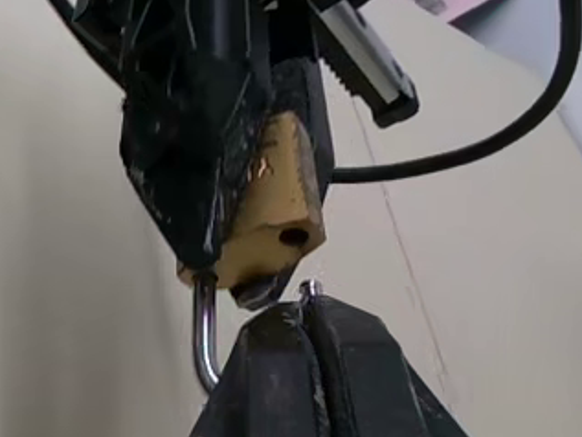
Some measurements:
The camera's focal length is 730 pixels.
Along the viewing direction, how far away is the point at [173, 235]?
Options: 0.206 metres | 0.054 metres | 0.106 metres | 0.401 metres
0.106 metres

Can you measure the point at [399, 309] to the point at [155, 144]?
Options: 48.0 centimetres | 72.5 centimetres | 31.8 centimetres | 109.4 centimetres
31.8 centimetres

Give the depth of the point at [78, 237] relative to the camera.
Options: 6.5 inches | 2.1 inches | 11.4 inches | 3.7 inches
11.4 inches

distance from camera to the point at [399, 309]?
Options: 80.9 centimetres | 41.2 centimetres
41.2 centimetres

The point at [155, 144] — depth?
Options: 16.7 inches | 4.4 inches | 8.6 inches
4.4 inches

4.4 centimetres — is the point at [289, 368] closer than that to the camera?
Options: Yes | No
No

